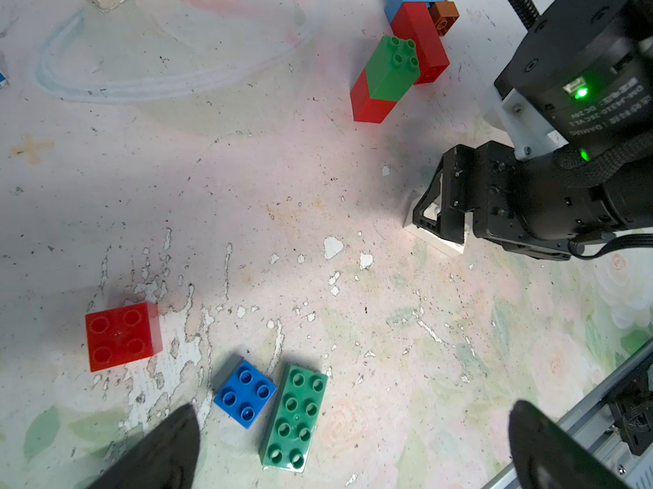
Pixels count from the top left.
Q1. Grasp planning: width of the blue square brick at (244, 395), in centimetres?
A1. approximately 3.2 centimeters

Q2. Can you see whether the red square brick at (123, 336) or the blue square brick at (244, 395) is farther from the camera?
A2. the blue square brick

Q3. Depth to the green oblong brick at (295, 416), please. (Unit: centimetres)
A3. approximately 23.3 centimeters

